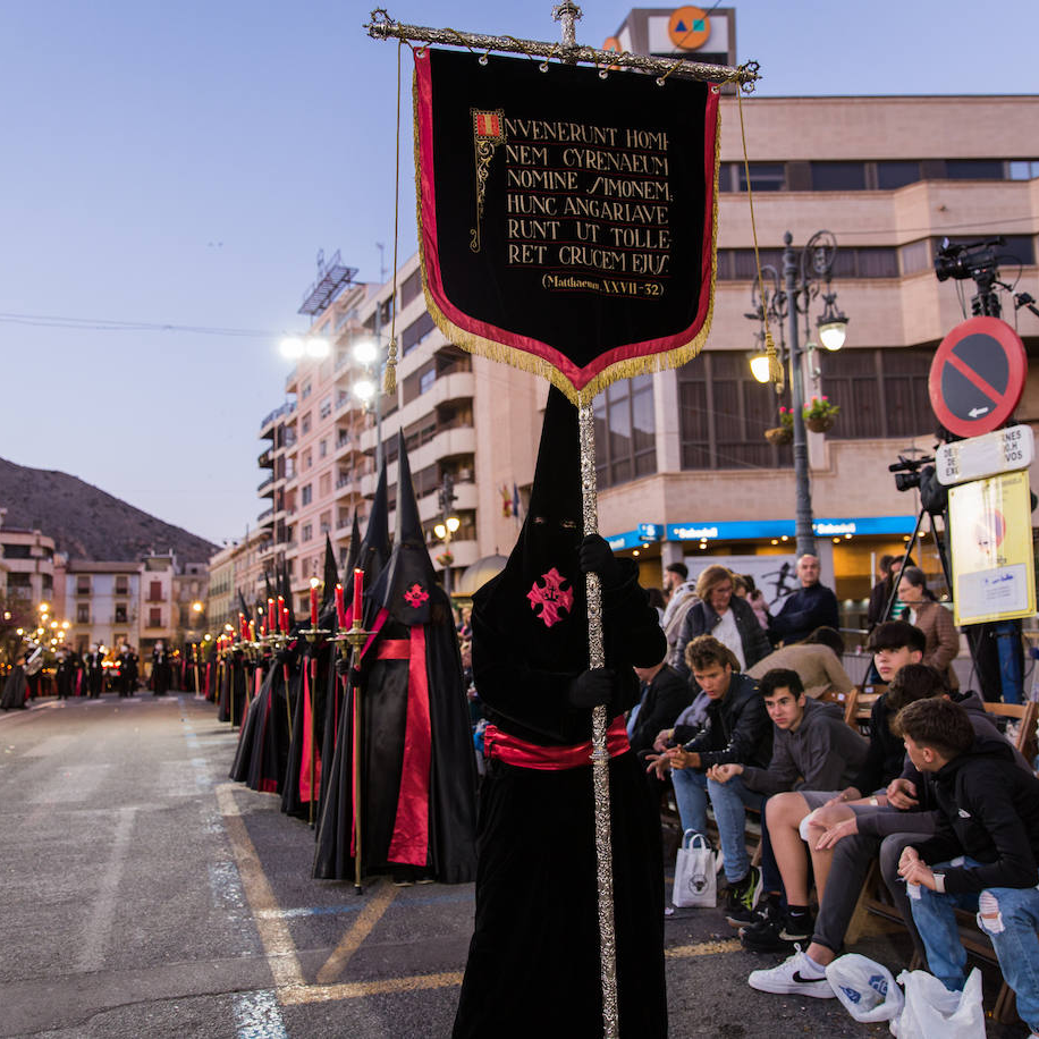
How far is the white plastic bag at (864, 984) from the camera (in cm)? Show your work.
Edges: (841, 956), (892, 1019)
Real size ≈ 32.4 cm
Size in pixels = √((892 - 841)² + (1019 - 956)²) = 81 px
Focal length ≈ 1020 px
Depth = focal length × real size / size in pixels = 1020 × 32.4 / 81 = 408.0 cm
